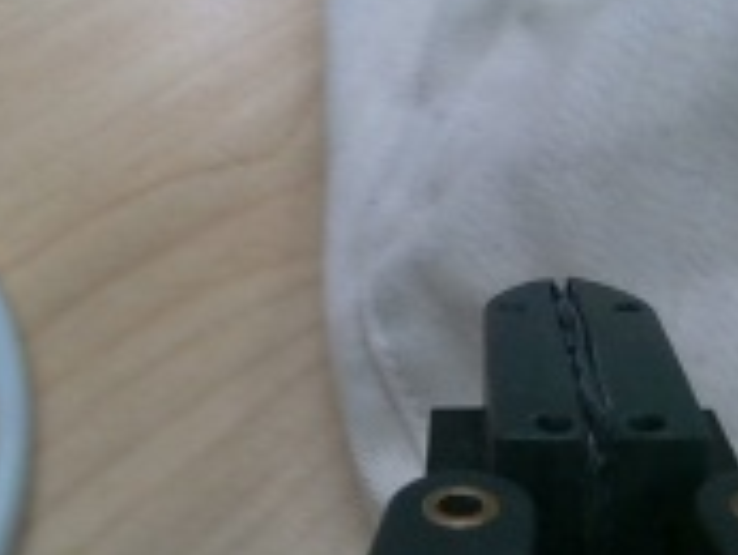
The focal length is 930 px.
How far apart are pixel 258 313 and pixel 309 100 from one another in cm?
5.0

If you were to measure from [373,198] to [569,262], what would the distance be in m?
0.039

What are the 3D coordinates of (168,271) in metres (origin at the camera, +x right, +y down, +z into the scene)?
(-0.033, -0.001, 0.162)

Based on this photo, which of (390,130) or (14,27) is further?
(14,27)

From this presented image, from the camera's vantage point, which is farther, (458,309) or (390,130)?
(390,130)

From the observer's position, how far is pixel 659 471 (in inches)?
2.99

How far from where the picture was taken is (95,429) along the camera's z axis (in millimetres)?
145

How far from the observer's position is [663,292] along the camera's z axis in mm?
131

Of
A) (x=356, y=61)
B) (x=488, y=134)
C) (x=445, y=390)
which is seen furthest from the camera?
(x=356, y=61)

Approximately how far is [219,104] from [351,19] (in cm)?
3.2

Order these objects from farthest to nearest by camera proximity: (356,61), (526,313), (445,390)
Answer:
(356,61) > (445,390) > (526,313)

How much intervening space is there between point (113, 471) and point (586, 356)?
0.080m

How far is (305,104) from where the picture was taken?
18.3cm

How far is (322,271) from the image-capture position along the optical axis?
16.0cm

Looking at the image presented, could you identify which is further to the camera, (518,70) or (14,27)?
(14,27)

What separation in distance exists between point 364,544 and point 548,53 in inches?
3.50

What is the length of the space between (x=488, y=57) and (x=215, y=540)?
0.096 meters

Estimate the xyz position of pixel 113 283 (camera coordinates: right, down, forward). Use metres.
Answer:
(-0.042, 0.001, 0.161)

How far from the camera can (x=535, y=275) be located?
0.139 metres

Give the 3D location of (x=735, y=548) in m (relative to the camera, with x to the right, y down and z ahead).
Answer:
(0.027, 0.020, 0.065)

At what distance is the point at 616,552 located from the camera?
0.077 m

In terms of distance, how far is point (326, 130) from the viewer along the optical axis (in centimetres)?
17.7

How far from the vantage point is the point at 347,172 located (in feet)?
0.550
